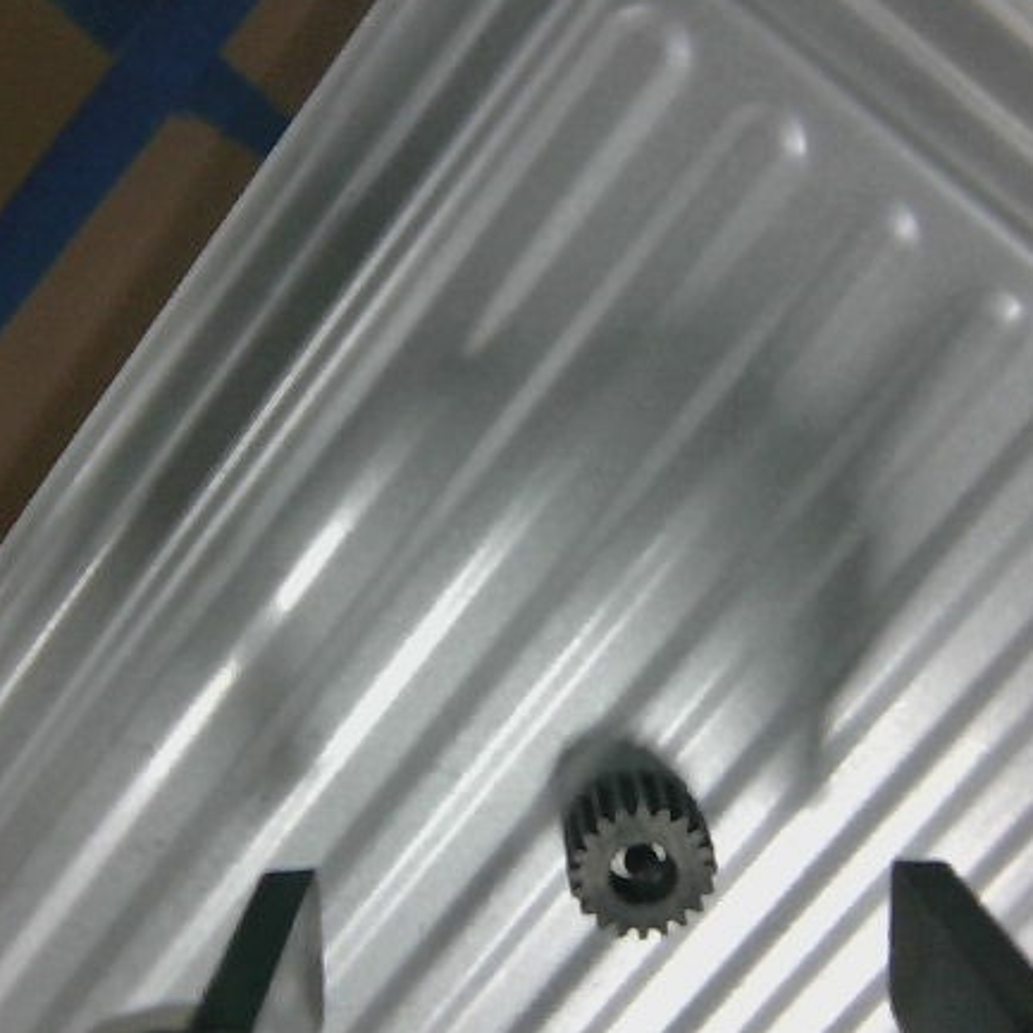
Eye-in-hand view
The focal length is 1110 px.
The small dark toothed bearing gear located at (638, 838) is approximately 2 centimetres in width.
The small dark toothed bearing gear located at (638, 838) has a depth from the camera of 16 centimetres.
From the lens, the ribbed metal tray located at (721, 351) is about 16 centimetres away.
